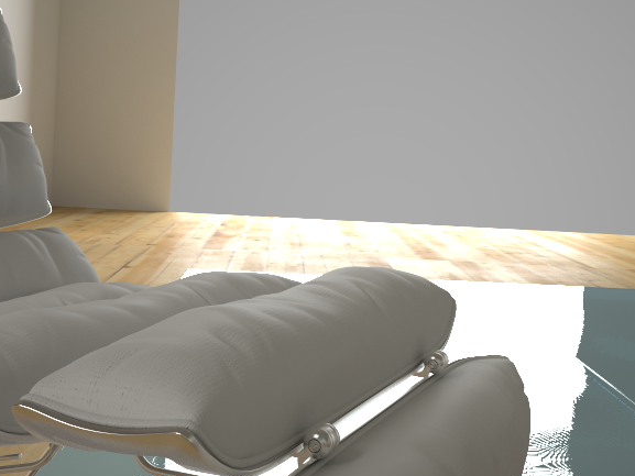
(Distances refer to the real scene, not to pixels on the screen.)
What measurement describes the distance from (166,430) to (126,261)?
340 cm

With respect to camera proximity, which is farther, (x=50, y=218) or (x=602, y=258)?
(x=50, y=218)

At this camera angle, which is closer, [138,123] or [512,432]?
[512,432]

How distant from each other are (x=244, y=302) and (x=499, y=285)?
10.1ft

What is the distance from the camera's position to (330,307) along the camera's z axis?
0.80 metres

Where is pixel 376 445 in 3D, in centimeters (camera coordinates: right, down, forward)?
(4, 15, 71)

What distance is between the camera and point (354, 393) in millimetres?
775

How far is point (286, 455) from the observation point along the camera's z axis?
0.65 metres

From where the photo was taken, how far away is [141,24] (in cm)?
622

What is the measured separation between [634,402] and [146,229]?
3507mm

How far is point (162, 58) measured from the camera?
20.5 feet

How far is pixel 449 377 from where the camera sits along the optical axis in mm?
930

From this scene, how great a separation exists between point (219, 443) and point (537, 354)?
203cm

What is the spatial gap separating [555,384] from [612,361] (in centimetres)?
35

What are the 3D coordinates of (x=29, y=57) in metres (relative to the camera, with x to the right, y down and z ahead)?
(-1.62, -1.02, 5.56)

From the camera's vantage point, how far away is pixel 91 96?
20.5 ft

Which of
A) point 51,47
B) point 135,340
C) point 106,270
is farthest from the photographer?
point 51,47

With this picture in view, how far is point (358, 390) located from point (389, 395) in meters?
1.27

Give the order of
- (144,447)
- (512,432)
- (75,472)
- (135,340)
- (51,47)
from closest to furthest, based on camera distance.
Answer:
(144,447)
(135,340)
(512,432)
(75,472)
(51,47)

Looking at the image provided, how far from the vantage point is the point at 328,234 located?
5.39 metres

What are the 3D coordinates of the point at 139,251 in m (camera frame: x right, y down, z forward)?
(-0.76, 0.05, 4.23)

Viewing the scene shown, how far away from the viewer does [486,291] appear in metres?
3.55

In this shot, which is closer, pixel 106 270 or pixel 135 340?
pixel 135 340
